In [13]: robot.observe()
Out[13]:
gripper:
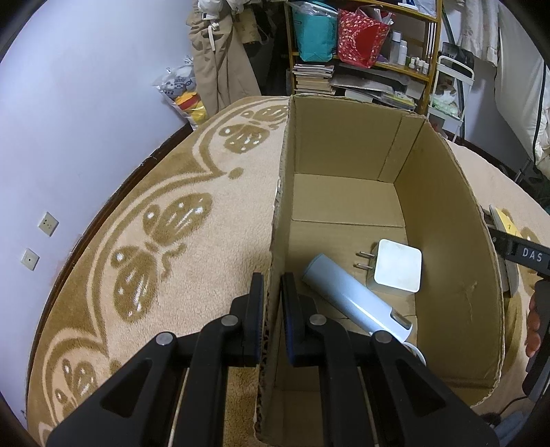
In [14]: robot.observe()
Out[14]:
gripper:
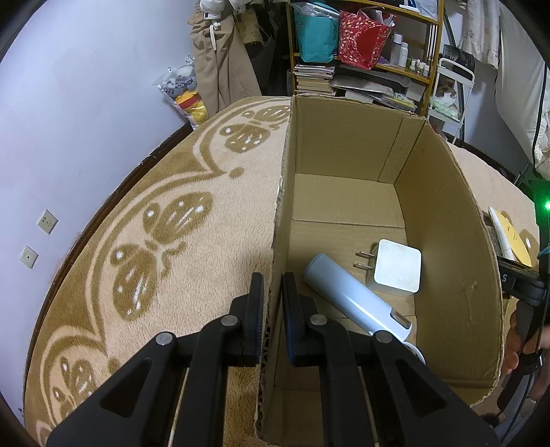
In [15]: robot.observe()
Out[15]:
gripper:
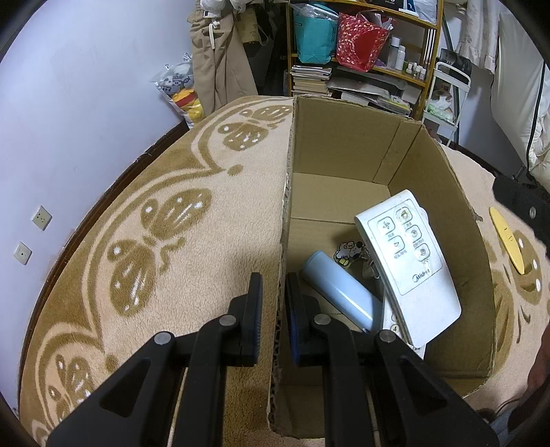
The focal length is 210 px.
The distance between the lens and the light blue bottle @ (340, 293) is 6.3 inches.
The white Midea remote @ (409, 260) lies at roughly 4.6 inches from the camera.
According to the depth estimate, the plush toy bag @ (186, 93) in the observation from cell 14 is 33.2 inches from the camera.
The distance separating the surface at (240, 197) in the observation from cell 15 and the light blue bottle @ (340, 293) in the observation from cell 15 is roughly 6.6 inches.
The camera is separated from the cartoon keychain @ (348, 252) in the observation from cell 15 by 8.0 inches.
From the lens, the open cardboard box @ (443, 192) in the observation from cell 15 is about 5.6 inches away.
